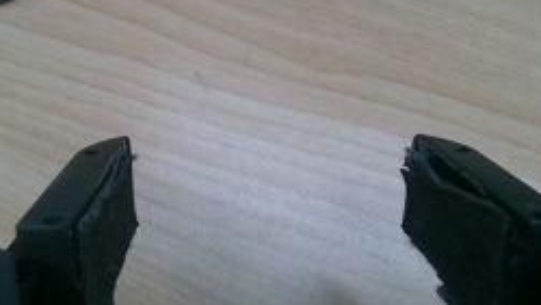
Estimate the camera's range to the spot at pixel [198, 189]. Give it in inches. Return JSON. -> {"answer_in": 5.3}
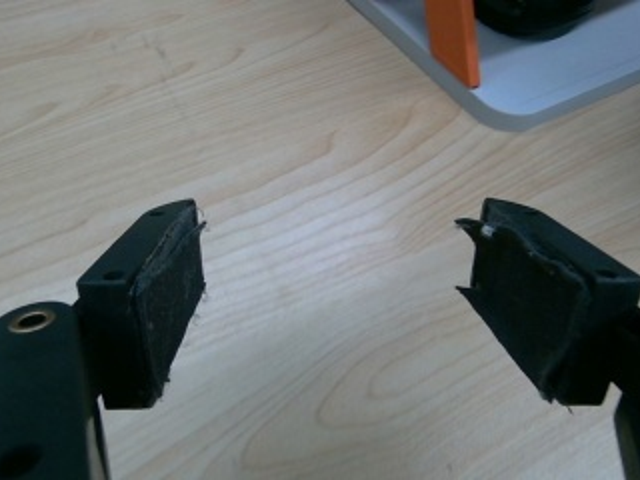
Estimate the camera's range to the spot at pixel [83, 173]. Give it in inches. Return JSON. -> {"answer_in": 8.7}
